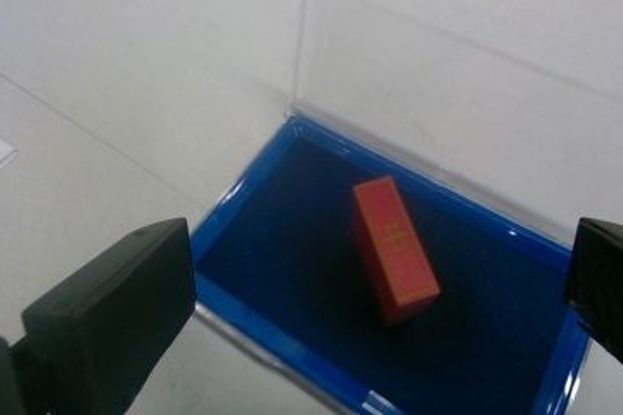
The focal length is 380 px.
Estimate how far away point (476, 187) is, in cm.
16.1
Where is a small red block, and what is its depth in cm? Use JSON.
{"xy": [404, 282], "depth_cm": 8.6}
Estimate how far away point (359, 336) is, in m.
0.122
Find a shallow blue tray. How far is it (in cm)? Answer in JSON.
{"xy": [485, 358], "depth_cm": 11.8}
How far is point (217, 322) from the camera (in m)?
0.139
